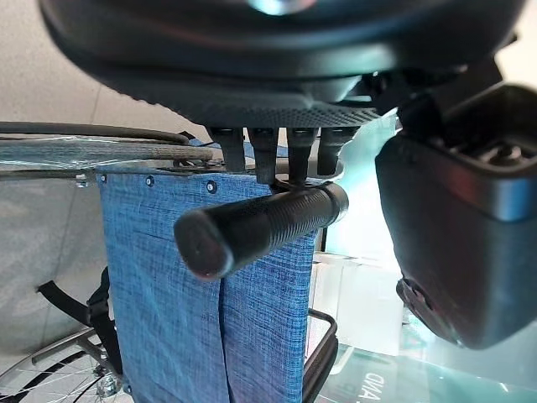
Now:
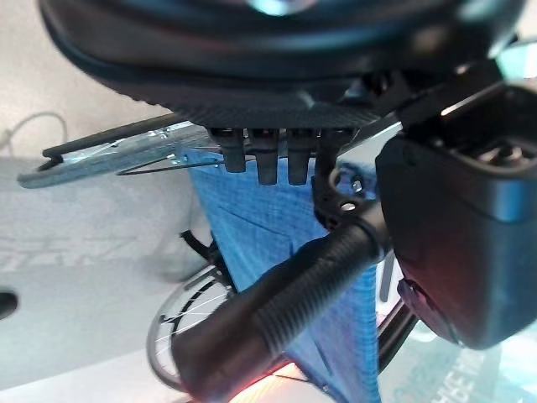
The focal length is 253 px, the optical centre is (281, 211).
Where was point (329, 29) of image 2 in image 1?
on the gripper
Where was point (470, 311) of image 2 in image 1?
on the gripper
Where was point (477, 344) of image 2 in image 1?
on the gripper
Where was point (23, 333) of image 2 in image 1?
out of view
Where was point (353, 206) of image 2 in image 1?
moved
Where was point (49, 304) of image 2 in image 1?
out of view
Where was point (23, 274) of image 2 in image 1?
out of view
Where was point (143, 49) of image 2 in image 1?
on the gripper
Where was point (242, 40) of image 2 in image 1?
on the gripper
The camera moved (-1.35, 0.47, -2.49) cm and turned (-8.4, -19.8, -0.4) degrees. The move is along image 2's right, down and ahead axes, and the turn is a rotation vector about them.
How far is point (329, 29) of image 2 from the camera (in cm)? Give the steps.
Match in image 1: it moves with the camera, so can't triangulate
Depth by eye ≈ 4.3 cm
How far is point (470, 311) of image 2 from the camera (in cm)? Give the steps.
Match in image 1: it moves with the camera, so can't triangulate
Depth by eye ≈ 6.5 cm
